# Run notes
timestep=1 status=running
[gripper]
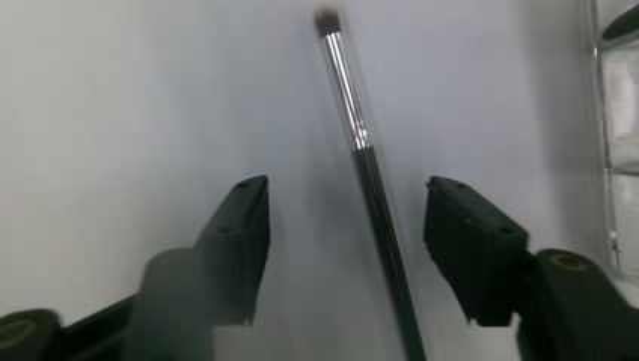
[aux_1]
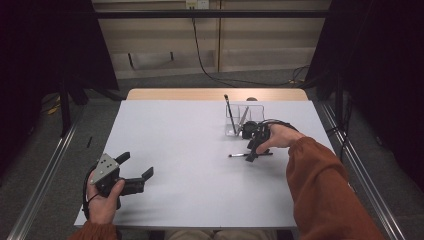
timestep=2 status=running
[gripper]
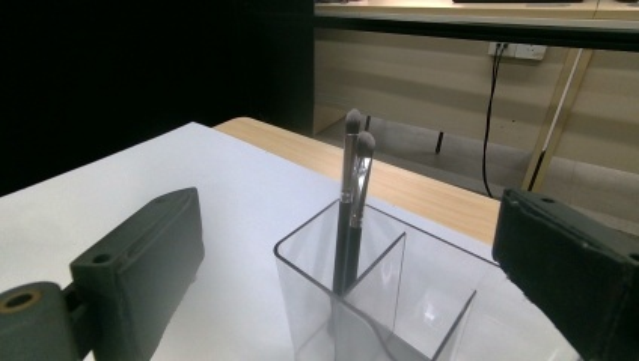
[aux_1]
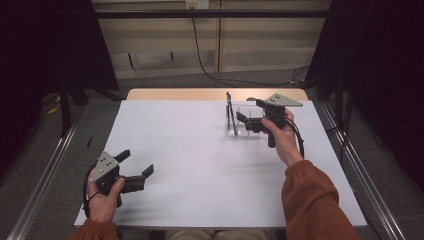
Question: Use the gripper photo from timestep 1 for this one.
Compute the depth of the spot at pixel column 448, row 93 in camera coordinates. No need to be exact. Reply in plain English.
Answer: I'd say 116mm.

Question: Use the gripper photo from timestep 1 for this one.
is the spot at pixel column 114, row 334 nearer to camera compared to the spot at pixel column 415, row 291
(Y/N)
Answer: Y.

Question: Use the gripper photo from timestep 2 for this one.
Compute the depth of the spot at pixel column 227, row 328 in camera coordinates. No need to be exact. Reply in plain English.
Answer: Somewhere near 239mm.

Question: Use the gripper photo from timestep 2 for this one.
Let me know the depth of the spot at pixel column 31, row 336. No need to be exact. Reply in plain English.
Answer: Roughly 47mm from the viewpoint.

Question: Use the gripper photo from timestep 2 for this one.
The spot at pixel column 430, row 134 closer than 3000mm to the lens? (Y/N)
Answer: Y.

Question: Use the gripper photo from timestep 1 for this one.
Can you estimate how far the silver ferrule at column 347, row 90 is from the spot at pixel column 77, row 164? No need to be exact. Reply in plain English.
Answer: About 113mm, straight-line.

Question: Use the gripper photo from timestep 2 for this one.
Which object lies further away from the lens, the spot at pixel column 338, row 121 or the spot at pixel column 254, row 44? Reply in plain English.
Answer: It would be the spot at pixel column 338, row 121.

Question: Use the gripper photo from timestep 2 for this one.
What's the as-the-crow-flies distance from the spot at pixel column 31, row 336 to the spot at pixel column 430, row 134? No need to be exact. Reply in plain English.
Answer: They're about 2072mm apart.

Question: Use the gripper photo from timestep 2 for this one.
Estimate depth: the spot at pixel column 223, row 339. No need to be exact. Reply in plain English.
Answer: That's 232mm.

